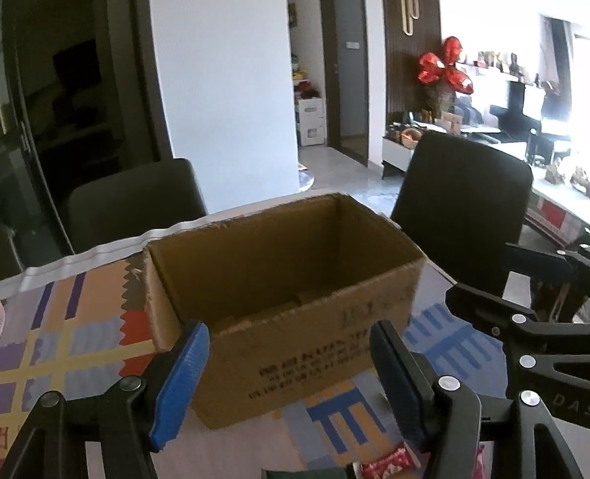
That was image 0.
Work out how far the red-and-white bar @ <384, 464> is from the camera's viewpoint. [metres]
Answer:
0.201
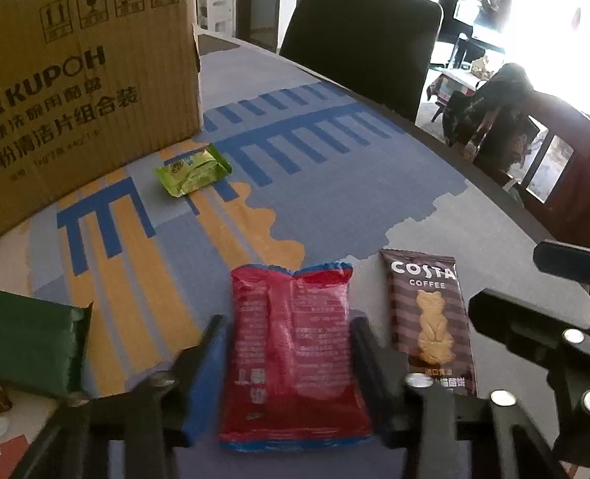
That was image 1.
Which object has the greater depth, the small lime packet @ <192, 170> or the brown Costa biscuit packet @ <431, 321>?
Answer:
small lime packet
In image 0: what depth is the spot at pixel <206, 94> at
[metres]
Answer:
1.150
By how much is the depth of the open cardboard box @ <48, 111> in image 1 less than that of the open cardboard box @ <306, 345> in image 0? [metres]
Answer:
0.108
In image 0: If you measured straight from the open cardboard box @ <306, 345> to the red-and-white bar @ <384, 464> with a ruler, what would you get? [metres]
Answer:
0.137
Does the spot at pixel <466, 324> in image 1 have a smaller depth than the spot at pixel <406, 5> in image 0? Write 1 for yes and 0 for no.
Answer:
1
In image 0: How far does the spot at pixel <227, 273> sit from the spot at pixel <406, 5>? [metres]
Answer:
2.616
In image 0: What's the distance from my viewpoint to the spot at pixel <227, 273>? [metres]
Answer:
0.331
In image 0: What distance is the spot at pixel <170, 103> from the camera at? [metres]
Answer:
1.106
